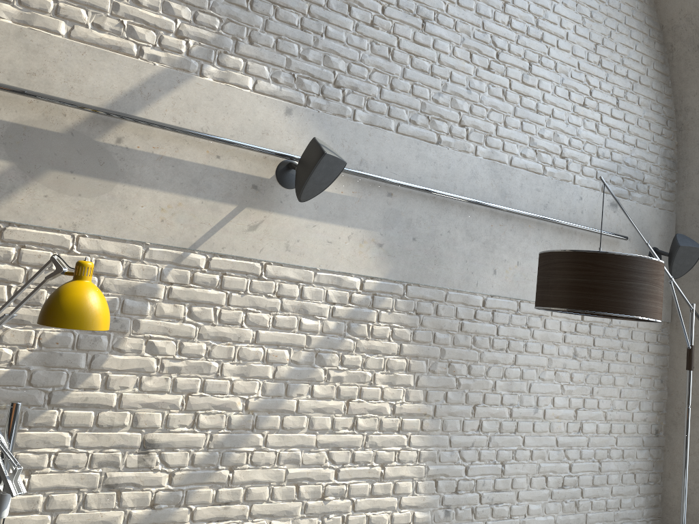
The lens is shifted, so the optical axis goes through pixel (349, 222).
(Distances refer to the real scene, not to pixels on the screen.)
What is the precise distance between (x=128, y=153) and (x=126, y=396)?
1.02 metres

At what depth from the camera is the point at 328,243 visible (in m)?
3.00

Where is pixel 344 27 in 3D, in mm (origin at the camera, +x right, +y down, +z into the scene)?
(-26, -1009, 3124)

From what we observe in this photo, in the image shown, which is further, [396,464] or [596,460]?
[596,460]

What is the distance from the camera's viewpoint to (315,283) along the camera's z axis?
2.96 m

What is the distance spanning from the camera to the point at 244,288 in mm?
2778

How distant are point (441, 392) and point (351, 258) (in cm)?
91

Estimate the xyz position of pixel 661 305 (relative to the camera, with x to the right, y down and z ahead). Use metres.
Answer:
(1.40, 0.37, 2.70)

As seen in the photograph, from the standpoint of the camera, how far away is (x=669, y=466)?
4.10 meters

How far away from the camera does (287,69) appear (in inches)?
117

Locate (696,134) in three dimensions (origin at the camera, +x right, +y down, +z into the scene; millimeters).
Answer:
(2479, -634, 4314)

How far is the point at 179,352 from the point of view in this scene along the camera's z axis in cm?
262

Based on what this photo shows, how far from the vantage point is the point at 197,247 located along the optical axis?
106 inches

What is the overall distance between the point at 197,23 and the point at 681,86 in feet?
11.5

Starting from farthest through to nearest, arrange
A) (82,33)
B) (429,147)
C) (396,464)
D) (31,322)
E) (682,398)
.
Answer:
1. (682,398)
2. (429,147)
3. (396,464)
4. (82,33)
5. (31,322)

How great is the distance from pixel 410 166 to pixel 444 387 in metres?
1.22

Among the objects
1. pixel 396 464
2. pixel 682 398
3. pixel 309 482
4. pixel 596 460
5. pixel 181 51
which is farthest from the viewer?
pixel 682 398

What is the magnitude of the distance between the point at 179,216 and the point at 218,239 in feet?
0.66

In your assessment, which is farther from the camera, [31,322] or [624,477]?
[624,477]

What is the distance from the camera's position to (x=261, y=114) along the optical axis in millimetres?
2871

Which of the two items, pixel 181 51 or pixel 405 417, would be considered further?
pixel 405 417

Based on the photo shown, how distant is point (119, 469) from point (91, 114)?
1469mm

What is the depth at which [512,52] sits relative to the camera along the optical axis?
3690 millimetres
